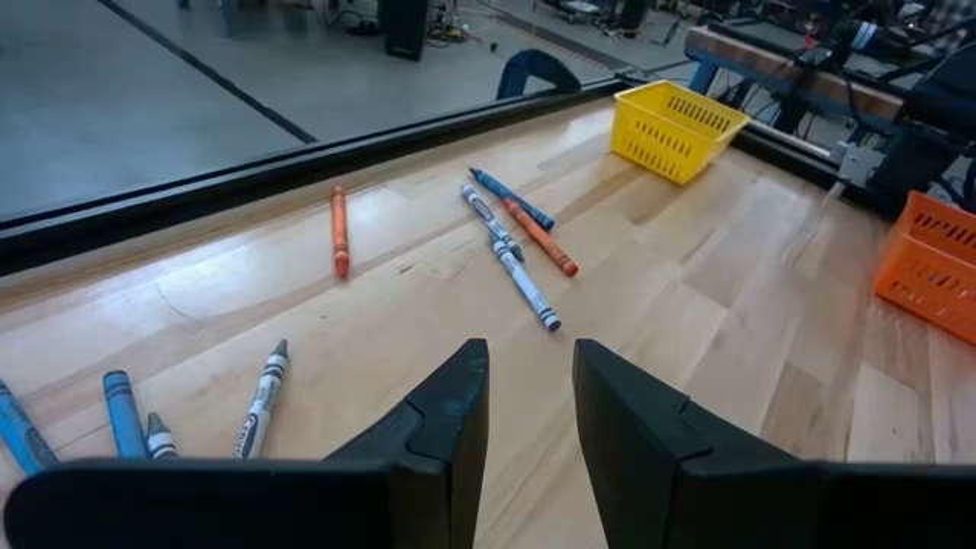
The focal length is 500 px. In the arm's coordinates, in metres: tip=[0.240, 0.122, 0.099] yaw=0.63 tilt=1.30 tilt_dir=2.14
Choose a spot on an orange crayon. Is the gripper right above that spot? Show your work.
Orange crayon: at (339, 234)
Going straight down, the gripper lands: below the picture
Offset right in the picture ≈ -0.086 m
Offset up in the picture ≈ 0.185 m
Picture right, in the arm's axes = (cos(yaw), sin(yaw)) = (cos(0.63), sin(0.63)) = (0.808, 0.589)
Picture up, in the arm's axes = (-sin(yaw), cos(yaw)) = (-0.589, 0.808)
Move = offset right × picture right + offset up × picture up = -0.086 × (0.808, 0.589) + 0.185 × (-0.589, 0.808) = (-0.178, 0.099) m
Goal = tip + move = (0.240, 0.122) + (-0.178, 0.099) = (0.062, 0.221) m
Length of the move = √((-0.178)² + 0.099²) = 0.204 m
Lined up (within 0.02 m)? 0.204 ≥ 0.02, so no
